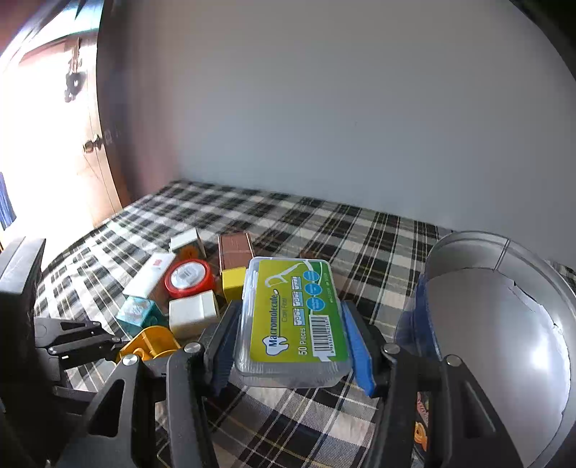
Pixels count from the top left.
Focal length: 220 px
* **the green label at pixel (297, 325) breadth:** 40 mm
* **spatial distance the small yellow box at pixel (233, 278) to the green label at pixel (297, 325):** 123 mm
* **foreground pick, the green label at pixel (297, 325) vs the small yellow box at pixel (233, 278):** The green label
